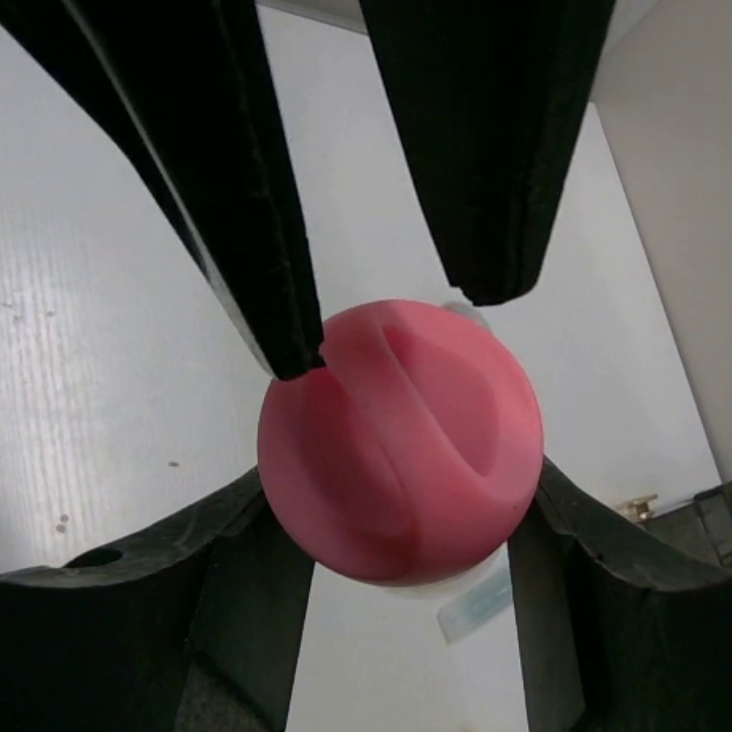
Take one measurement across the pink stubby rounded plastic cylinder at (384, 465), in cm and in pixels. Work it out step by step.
Real size: about 4.0 cm
Edge pixels: (308, 551), (498, 339)
Apparent size = sqrt((498 - 308)^2 + (551 - 339)^2) = 285 px
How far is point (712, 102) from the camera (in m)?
0.656
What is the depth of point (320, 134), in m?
0.505
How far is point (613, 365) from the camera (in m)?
0.631
